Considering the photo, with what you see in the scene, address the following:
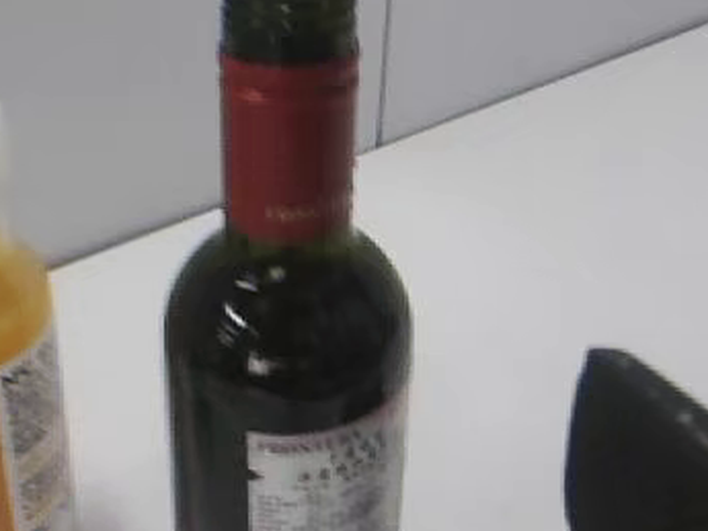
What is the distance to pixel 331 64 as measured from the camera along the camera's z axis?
0.660 feet

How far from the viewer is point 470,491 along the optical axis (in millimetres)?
406

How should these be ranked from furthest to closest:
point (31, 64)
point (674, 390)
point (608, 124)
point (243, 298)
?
point (608, 124) → point (31, 64) → point (243, 298) → point (674, 390)

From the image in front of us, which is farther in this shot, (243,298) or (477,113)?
(477,113)

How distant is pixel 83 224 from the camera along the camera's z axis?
52.9 cm

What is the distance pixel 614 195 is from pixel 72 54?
0.31 m

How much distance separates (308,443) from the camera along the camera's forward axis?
22.5 centimetres

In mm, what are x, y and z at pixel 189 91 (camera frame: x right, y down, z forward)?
(-88, -94, 532)

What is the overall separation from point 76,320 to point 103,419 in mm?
74

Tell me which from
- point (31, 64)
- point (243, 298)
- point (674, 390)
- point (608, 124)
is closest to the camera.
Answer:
point (674, 390)

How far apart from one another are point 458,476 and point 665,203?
0.25m

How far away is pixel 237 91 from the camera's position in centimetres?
20.4

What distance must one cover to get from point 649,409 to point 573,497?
0.073ft

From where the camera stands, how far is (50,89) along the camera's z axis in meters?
0.48

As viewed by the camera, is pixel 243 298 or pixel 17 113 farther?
pixel 17 113

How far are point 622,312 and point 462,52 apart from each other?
223mm

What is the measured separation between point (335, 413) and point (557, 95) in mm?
518

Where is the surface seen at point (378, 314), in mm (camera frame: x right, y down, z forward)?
(5, 11, 228)

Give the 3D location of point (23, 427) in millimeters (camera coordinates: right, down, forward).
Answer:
(-95, 47, 289)

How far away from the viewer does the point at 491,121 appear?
2.179ft

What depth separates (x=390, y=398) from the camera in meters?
0.23

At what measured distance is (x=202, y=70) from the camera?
0.53 metres

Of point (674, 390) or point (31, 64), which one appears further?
point (31, 64)
